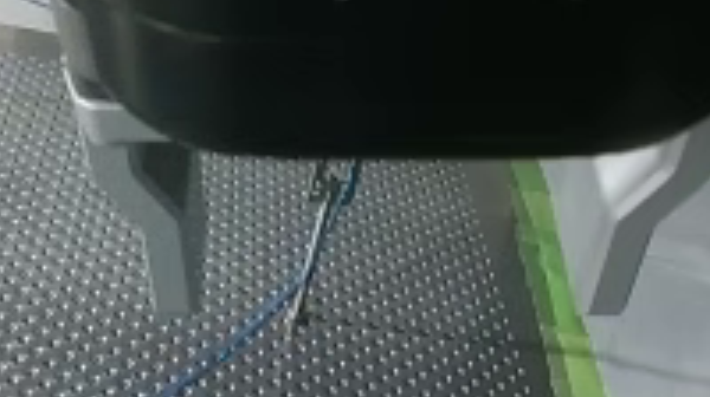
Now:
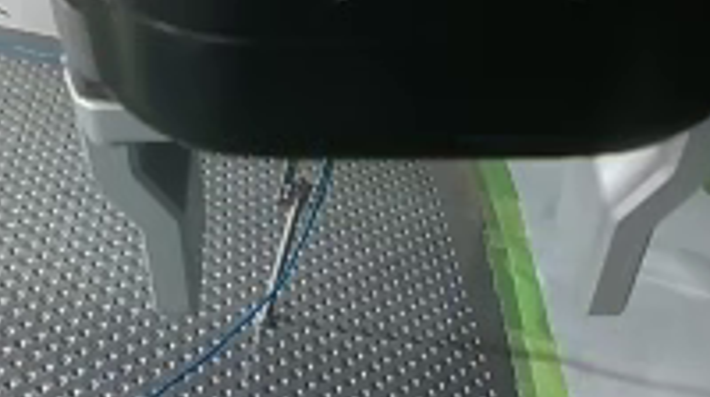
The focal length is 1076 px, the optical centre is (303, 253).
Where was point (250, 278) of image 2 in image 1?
[280, 275]
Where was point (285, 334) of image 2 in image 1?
[317, 332]
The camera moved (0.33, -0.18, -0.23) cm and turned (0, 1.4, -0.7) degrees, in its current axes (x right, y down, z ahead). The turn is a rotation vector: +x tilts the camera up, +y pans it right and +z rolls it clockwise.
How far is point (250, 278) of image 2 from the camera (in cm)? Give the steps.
Same point in image 1: (280, 275)
Lens distortion: small
Corrected for the turn = (280, 275) rotated by (0, -1.4, 0.7) degrees = (253, 275)
Shift in x = 253 - 250 = 3 px, too small to triangulate
Depth: about 84.0 cm
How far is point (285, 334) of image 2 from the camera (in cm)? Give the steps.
Same point in image 1: (317, 332)
Lens distortion: small
Corrected for the turn = (317, 332) rotated by (0, -1.4, 0.7) degrees = (290, 332)
Shift in x = 290 - 285 = 5 px, too small to triangulate
Depth: about 79.7 cm
